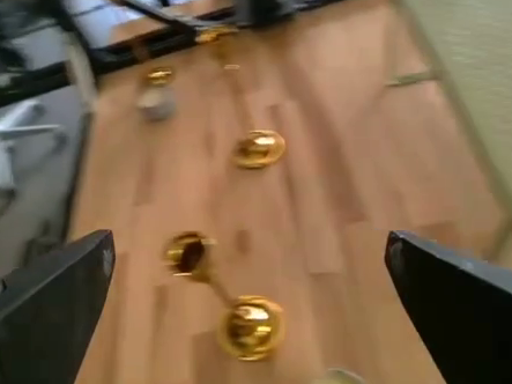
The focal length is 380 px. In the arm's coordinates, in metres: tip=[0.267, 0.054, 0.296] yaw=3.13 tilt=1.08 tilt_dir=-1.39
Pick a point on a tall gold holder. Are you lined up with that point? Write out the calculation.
Tall gold holder: pixel (259, 148)
Where the gripper would land if lowered vertically: below the image
Error right in the image: about -0.056 m
Error up in the image: about 0.312 m
Image right, in the arm's axes = (cos(yaw), sin(yaw)) = (cos(3.13), sin(3.13)) = (-1.000, 0.012)
Image up, in the arm's axes = (-sin(yaw), cos(yaw)) = (-0.012, -1.000)
Move = error right * image right + error up * image up = -0.056 * (-1.000, 0.012) + 0.312 * (-0.012, -1.000) = (0.052, -0.313) m
Goal = tip + move = (0.267, 0.054) + (0.052, -0.313) = (0.319, -0.259) m
Distance to move = sqrt(0.052^2 + (-0.313)^2) = 0.317 m
Lined up (within 0.02 m)? 0.317 >= 0.02, so no
